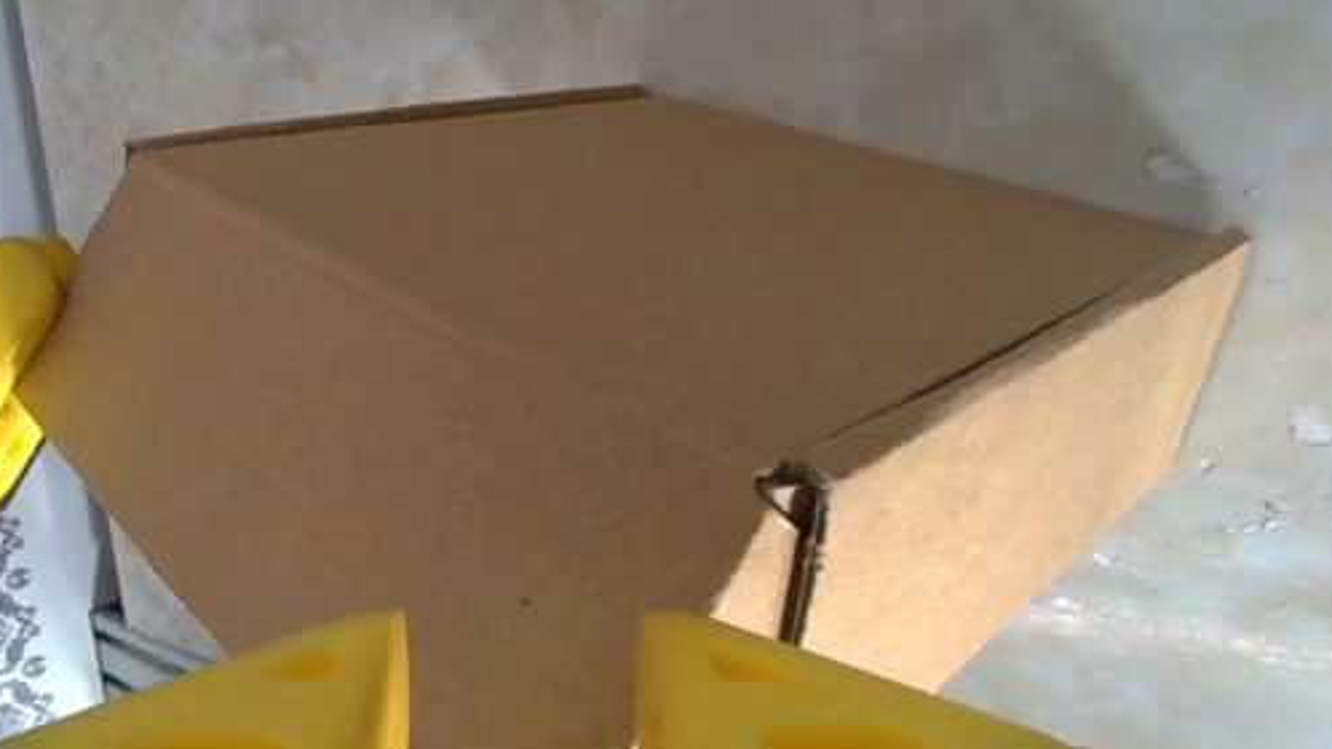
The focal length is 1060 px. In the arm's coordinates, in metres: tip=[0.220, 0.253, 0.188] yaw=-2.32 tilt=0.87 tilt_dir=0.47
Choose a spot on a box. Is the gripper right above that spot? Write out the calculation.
Box: pixel (525, 373)
Spot straight below the gripper: (658, 594)
Error right in the image ≈ -0.024 m
Error up in the image ≈ 0.017 m
Image right, in the arm's axes = (cos(yaw), sin(yaw)) = (cos(-2.32), sin(-2.32)) = (-0.681, -0.732)
Image up, in the arm's axes = (-sin(yaw), cos(yaw)) = (0.732, -0.681)
Move = error right * image right + error up * image up = -0.024 * (-0.681, -0.732) + 0.017 * (0.732, -0.681) = (0.029, 0.006) m
New position = tip + move = (0.220, 0.253) + (0.029, 0.006) = (0.249, 0.259) m
Distance to move = sqrt(0.029^2 + 0.006^2) = 0.030 m
Lined up (within 0.02 m)? 0.030 >= 0.02, so no
